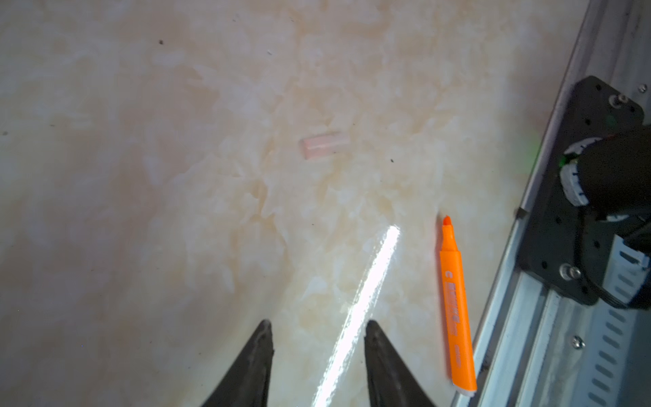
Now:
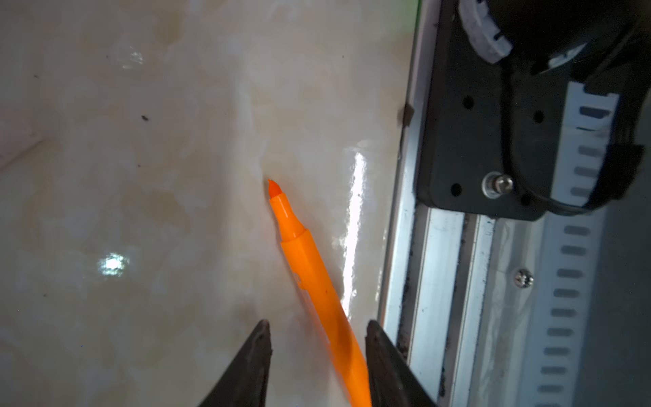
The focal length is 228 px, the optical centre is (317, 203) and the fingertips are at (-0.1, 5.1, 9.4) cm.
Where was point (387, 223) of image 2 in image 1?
[496, 269]
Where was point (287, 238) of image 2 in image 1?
[447, 249]
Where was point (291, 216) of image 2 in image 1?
[453, 239]
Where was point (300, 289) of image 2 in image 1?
[446, 282]
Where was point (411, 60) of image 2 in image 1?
[526, 187]
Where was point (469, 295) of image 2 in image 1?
[537, 340]
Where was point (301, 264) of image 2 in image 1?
[453, 266]
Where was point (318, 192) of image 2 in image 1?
[463, 234]
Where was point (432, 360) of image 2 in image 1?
[506, 376]
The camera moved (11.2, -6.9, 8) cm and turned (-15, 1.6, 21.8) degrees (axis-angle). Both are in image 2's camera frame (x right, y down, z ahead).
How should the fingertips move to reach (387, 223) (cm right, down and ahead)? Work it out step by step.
Same point in image 1: (496, 269)
Lens distortion: small
With the camera's turn undone = (496, 269) rotated by (15, -1.6, -21.8) degrees = (486, 141)
Parallax in x = 486 − 387 = 99 px
Pixels from centre = 486 − 317 = 169 px
Depth = (focal length × move right − pixels from centre × move ahead) ÷ parallax = (228 × 11.2 − 169 × 8) ÷ 99 = (2553.6 − 1352) ÷ 99 = 1201.6 ÷ 99 = 12.1 cm
Right of the camera = (x − centre x) × depth ÷ focal length = (387 − 317) × 12.1 ÷ 228 = 3.7 cm
Down from the camera = (y − centre y) × depth ÷ focal length = (223 − 203) × 12.1 ÷ 228 = 1.1 cm
From the fingertips = (right, down, depth) − fingertips = (3.7, 1.1, 12.1) − (-0.1, 5.1, 9.4) = (3.8, -4.0, 2.7) cm
Between the fingers? no
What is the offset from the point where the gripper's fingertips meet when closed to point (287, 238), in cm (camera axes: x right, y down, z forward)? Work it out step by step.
Same point in image 1: (447, 249)
Lens distortion: small
With the camera's turn undone = (447, 249) rotated by (15, -1.6, -21.8) degrees = (436, 140)
Parallax in x = 436 − 287 = 149 px
Pixels from centre = 436 − 317 = 119 px
Depth = (focal length × move right − pixels from centre × move ahead) ÷ parallax = (228 × 11.2 − 119 × 8) ÷ 149 = (2553.6 − 952) ÷ 149 = 1601.6 ÷ 149 = 10.7 cm
Right of the camera = (x − centre x) × depth ÷ focal length = (287 − 317) × 10.7 ÷ 228 = -1.4 cm
Down from the camera = (y − centre y) × depth ÷ focal length = (238 − 203) × 10.7 ÷ 228 = 1.6 cm
From the fingertips = (right, down, depth) − fingertips = (-1.4, 1.6, 10.7) − (-0.1, 5.1, 9.4) = (-1.3, -3.5, 1.3) cm
Between the fingers? no
